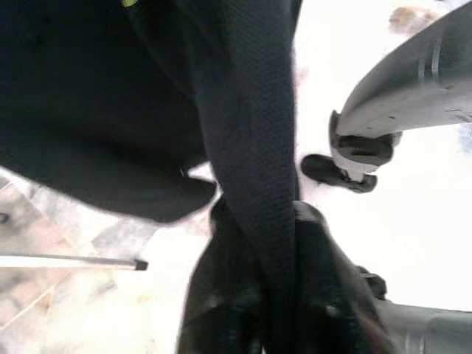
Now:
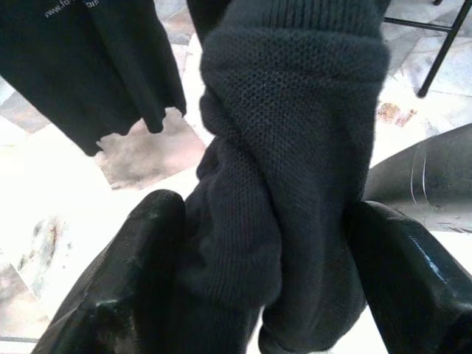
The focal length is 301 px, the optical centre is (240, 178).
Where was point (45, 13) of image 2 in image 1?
out of view
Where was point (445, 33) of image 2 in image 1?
out of view
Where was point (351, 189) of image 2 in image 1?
on the gripper
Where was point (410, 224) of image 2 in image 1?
on the gripper
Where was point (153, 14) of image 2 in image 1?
out of view
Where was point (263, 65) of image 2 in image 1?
out of view
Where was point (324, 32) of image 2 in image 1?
out of view
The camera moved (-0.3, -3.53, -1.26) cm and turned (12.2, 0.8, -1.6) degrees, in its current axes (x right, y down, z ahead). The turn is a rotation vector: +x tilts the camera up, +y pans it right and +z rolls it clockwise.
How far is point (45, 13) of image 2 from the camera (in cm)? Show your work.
Match in image 1: out of view, so can't triangulate
Depth ≈ 50.9 cm
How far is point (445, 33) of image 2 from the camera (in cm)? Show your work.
Match in image 1: out of view, so can't triangulate
Depth ≈ 116.6 cm
